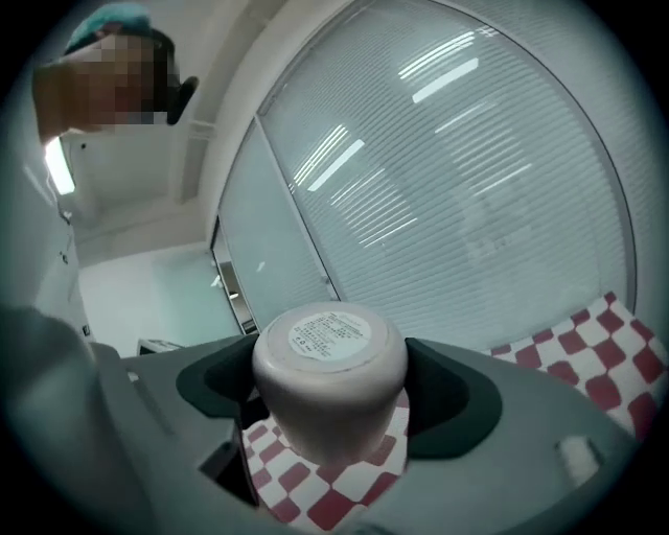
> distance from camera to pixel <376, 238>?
About 20.6 in
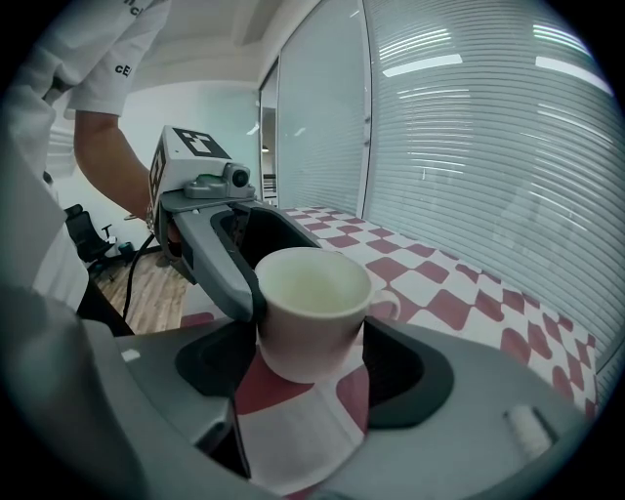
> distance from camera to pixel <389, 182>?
About 19.1 in
